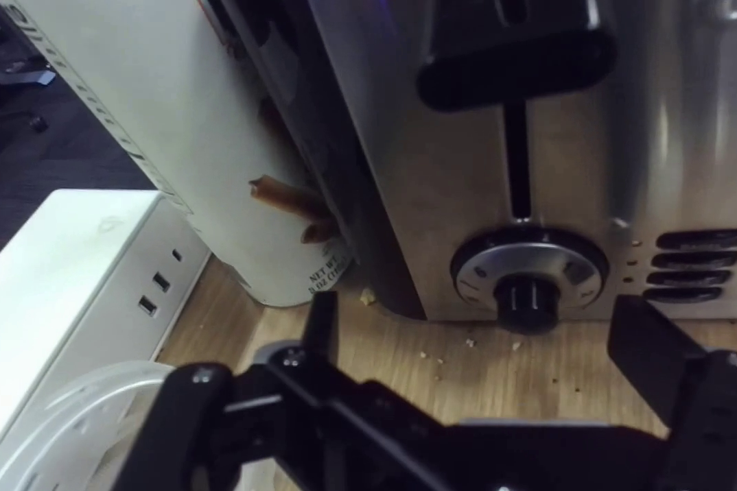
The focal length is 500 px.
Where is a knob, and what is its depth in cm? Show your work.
Position in the image: (528, 305)
Endpoints: (496, 304), (558, 304)
Apparent span = 558 - 496 = 62 px
True span ≈ 2.0 cm
Distance from the camera = focal length * true span / apparent span = 500 * 2.0 / 62 = 16.1 cm
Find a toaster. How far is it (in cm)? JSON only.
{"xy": [570, 158], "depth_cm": 13.4}
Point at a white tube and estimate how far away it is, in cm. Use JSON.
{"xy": [200, 151], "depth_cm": 17.2}
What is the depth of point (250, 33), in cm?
12.4
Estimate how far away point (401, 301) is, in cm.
21.1
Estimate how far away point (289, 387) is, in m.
0.106
